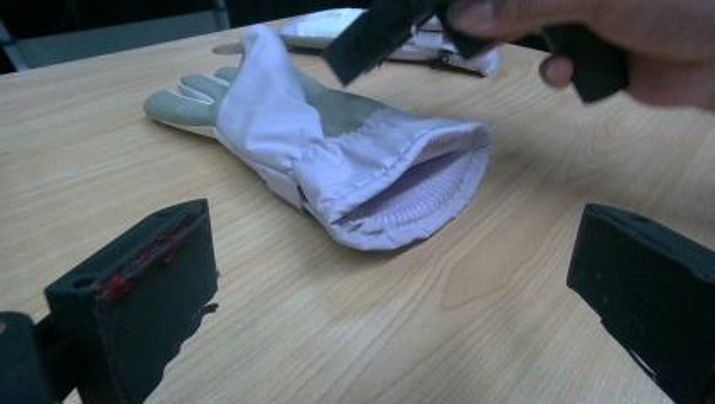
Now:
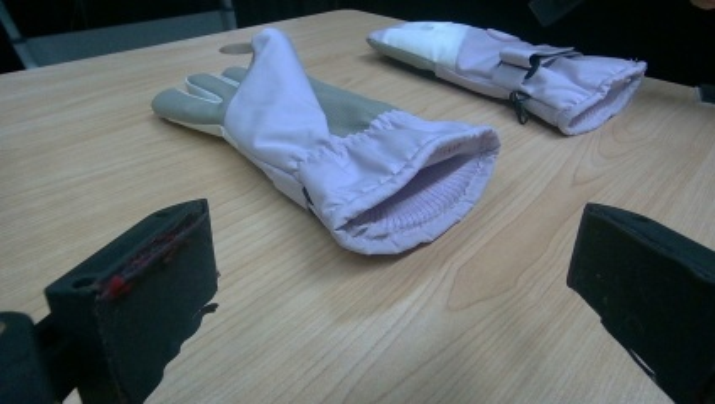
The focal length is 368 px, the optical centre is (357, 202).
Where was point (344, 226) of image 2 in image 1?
[339, 221]
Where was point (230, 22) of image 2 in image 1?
[223, 22]
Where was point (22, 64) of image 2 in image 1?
[13, 66]
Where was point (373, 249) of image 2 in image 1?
[369, 245]
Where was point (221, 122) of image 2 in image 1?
[214, 123]
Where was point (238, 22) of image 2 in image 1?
[231, 22]
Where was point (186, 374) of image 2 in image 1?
[180, 377]
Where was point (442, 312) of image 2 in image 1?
[437, 310]
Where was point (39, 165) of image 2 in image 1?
[30, 169]
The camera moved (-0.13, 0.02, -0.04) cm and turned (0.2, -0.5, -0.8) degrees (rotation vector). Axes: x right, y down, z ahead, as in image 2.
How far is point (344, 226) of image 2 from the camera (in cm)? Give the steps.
In image 1: (339, 221)
Lens distortion: small
With the camera's turn undone = (339, 221) rotated by (-0.2, 0.5, 0.8) degrees = (342, 222)
Parallax in y = 222 − 226 = -4 px, too small to triangulate
Depth ≈ 15.9 cm
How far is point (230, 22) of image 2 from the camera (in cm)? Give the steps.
In image 1: (223, 22)
Lens distortion: small
With the camera's turn undone = (223, 22) rotated by (-0.2, 0.5, 0.8) degrees = (229, 22)
Parallax in x = 229 − 230 = -1 px, too small to triangulate
Depth ≈ 161.2 cm
